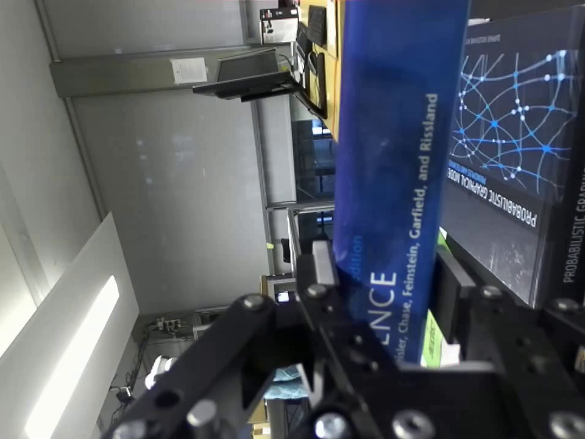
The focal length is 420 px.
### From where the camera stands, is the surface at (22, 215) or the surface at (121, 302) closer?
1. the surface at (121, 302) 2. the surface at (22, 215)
2

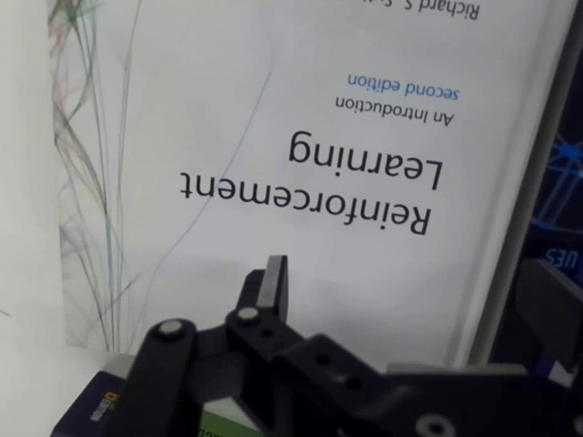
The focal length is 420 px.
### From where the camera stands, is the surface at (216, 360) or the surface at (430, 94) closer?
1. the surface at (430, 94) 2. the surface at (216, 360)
2

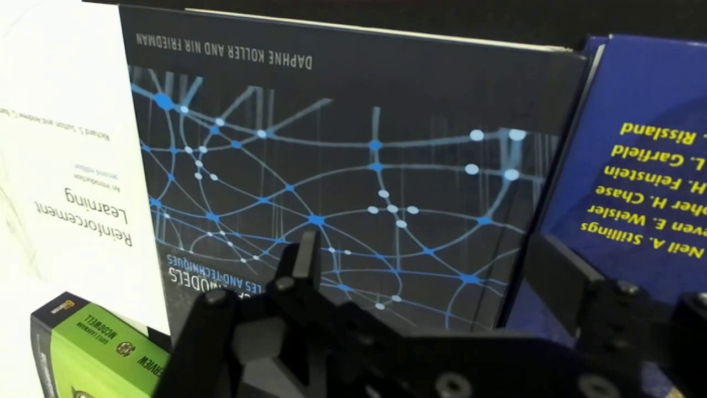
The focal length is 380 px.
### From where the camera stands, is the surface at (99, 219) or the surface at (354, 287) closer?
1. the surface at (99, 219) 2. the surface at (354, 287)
2

